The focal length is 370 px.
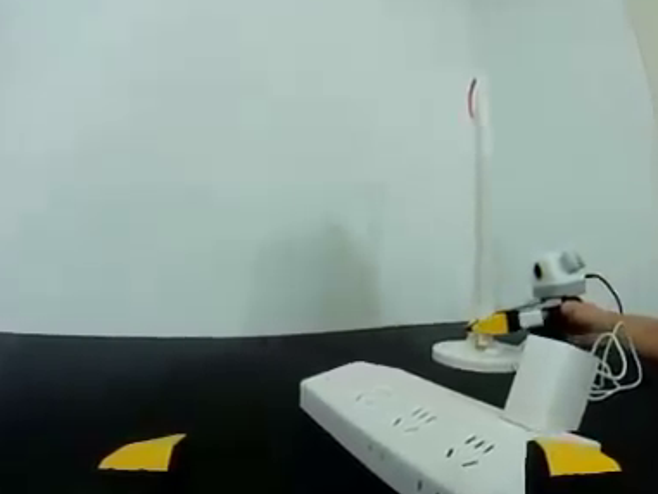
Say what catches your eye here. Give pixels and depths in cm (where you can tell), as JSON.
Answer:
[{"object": "white plug adapter", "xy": [544, 382], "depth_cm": 16.7}, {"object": "desk lamp", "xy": [479, 221], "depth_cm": 50.8}, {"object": "white power strip", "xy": [411, 446], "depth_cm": 17.1}, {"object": "black table", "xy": [6, 386]}, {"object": "white wall", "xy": [144, 109], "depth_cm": 50.7}]

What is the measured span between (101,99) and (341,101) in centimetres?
45.7

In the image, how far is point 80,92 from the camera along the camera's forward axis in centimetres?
44.6

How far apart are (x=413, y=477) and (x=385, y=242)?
627mm

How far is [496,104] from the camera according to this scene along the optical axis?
0.892m

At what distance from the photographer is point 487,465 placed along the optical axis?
0.453ft

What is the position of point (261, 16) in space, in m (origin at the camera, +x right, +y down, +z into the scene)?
(-0.140, -0.455, 0.611)

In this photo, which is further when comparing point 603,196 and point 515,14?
point 515,14

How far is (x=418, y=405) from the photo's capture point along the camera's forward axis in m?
0.217

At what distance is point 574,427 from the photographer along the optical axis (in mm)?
166

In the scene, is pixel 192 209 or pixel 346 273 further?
pixel 346 273

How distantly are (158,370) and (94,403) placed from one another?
0.114m

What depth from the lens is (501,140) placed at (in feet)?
2.885

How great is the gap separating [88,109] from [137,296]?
1.005 ft

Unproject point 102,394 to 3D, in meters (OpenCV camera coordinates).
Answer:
(-0.203, 0.124, 0.259)

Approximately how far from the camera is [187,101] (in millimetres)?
544

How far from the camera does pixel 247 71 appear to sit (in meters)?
0.600

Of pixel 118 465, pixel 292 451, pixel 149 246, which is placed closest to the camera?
pixel 118 465
